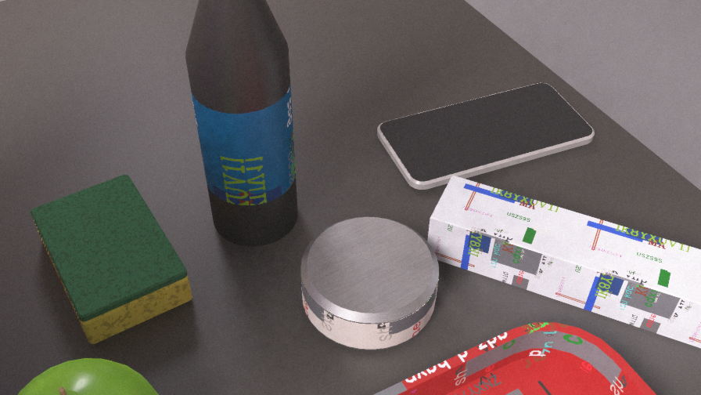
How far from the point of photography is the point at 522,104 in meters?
0.628

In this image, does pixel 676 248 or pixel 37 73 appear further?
pixel 37 73

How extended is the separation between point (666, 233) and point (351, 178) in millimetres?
227

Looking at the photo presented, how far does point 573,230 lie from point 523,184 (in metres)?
0.092

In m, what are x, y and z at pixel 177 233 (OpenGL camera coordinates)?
(-0.120, -0.025, -0.535)

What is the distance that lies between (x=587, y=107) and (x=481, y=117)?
0.095 m

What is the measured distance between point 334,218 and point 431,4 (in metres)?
0.303

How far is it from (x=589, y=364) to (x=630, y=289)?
0.172ft

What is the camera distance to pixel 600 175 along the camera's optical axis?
1.906ft

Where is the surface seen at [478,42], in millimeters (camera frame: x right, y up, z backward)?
(117, 141, -706)

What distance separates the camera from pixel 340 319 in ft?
1.471

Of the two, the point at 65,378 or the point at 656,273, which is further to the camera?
the point at 656,273

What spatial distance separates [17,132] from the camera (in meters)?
0.610

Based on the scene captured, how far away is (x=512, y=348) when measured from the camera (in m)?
0.447

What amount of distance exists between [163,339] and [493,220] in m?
0.219

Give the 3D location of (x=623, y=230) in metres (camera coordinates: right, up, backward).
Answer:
(0.173, -0.021, -0.487)

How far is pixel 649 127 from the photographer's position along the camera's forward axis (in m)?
1.708

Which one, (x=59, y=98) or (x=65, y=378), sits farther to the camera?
(x=59, y=98)

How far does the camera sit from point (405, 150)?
1.925ft

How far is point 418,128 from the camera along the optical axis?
0.605m

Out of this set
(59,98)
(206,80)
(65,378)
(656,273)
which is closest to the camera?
(65,378)

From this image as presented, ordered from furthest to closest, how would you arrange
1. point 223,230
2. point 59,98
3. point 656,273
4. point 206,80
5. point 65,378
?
point 59,98
point 223,230
point 656,273
point 206,80
point 65,378

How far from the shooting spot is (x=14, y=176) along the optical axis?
22.62 inches
